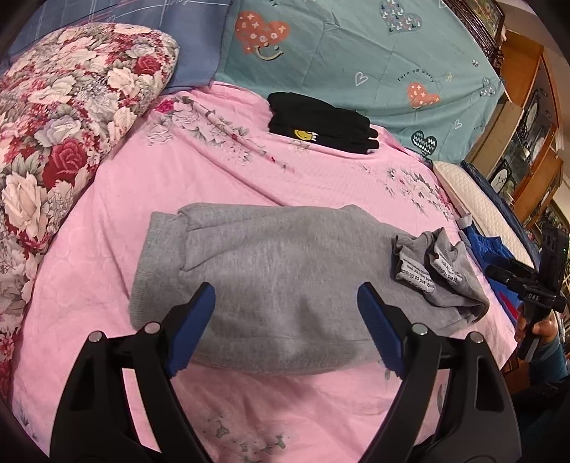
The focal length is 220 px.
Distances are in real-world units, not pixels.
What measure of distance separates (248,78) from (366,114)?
40.2 centimetres

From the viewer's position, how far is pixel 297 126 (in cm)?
44.8

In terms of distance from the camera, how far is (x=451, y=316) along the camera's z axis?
235mm

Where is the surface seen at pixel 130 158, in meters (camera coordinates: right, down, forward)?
(-0.244, -0.109, 0.273)

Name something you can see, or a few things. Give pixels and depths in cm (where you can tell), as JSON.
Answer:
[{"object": "folded black garment", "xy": [321, 123], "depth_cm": 47.8}, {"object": "white pillow", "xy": [477, 199]}, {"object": "teal heart-print blanket", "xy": [374, 53], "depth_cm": 47.5}, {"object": "floral quilt", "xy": [61, 118]}, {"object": "pink bed sheet", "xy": [185, 178], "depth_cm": 28.7}]

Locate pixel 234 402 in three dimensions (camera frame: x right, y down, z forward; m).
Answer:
(-0.039, 0.136, 0.125)

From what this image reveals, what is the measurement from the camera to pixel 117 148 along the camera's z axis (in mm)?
272

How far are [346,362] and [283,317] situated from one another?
0.066 metres

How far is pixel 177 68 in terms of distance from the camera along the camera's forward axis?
409 millimetres

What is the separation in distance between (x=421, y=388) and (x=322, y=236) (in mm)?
213

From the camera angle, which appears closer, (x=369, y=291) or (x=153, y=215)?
(x=369, y=291)

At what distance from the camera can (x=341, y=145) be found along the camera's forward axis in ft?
1.567

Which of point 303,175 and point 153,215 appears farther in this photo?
point 303,175

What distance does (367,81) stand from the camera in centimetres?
54.7

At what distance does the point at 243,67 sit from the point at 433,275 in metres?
0.687

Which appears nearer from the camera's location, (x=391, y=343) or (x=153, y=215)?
(x=391, y=343)

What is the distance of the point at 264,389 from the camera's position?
0.141 metres

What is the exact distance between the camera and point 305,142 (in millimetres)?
439
